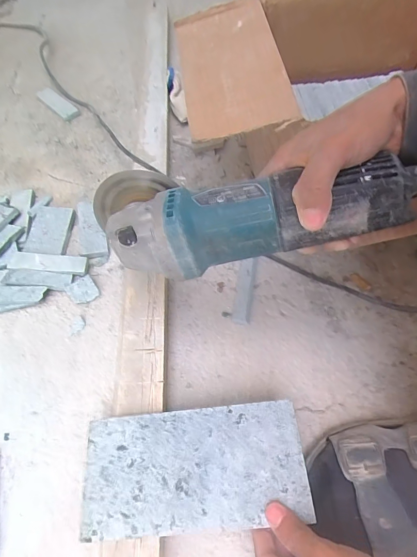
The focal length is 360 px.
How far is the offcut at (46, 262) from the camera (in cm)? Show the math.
Edges: (8, 260), (87, 267)
Real span ≈ 10.4 cm
Span in the image = √((87 - 8)² + (267 - 260)²) = 79 px
Distance = focal length · real span / span in the image = 360 · 10.4 / 79 = 47.4 cm
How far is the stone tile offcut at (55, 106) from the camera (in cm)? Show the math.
Edges: (41, 90), (75, 117)
Real span ≈ 8.1 cm
Span in the image = √((75 - 41)² + (117 - 90)²) = 43 px
Distance = focal length · real span / span in the image = 360 · 8.1 / 43 = 67.8 cm
